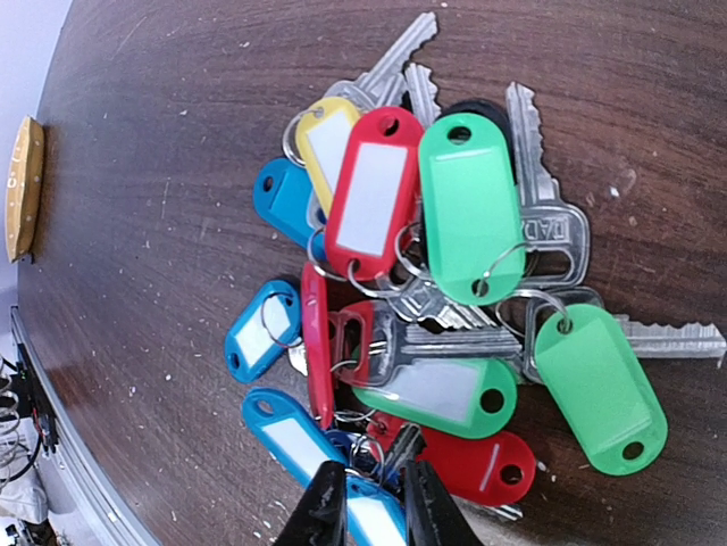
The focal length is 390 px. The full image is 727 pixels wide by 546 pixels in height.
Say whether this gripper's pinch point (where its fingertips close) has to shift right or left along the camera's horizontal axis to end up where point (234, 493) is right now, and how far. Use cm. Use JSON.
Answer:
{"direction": "left", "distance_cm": 6.3}

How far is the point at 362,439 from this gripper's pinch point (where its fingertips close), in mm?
16

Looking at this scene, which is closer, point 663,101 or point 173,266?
point 663,101

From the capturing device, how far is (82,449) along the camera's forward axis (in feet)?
0.912

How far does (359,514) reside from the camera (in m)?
0.103

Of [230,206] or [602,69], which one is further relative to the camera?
[230,206]

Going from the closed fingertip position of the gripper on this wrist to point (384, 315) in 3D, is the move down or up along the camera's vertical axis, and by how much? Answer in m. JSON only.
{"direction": "up", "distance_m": 0.042}

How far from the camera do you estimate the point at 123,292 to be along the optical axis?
0.646 ft

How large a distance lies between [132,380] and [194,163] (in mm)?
137

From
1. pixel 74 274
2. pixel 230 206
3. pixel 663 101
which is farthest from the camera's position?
pixel 74 274

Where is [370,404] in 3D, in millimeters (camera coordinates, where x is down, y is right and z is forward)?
(37, 1, 104)

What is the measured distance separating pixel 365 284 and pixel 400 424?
4.0 centimetres

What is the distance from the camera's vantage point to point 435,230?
0.291 ft

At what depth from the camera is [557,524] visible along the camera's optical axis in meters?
0.084

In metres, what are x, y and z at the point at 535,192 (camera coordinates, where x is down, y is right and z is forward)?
(-0.019, 0.040, 0.086)

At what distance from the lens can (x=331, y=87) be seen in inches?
4.55

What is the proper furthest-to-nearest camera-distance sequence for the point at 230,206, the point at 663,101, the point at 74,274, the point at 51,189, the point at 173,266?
the point at 51,189 → the point at 74,274 → the point at 173,266 → the point at 230,206 → the point at 663,101

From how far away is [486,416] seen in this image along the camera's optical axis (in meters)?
0.089

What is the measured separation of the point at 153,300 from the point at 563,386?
184mm

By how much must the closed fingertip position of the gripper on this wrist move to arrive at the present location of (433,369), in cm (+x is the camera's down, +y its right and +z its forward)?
(-2.9, 1.5, 0.6)

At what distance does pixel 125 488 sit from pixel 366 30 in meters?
0.331

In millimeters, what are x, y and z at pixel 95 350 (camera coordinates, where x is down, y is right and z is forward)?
(58, -197, 228)

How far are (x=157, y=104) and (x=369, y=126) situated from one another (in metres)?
0.149

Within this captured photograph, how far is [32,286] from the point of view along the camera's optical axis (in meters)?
0.357

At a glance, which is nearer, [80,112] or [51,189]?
[80,112]

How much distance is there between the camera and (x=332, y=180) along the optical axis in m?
0.110

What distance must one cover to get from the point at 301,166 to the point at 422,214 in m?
0.047
